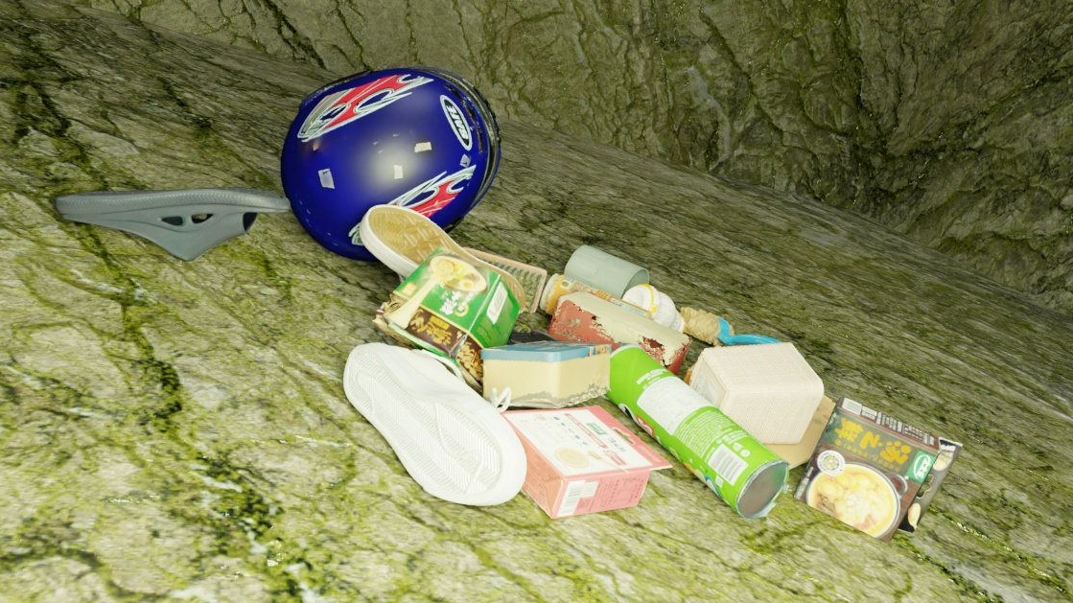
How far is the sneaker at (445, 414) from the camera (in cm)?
76.5
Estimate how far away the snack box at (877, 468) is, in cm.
89.5
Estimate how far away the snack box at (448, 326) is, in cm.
89.0
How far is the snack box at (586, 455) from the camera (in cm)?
80.6
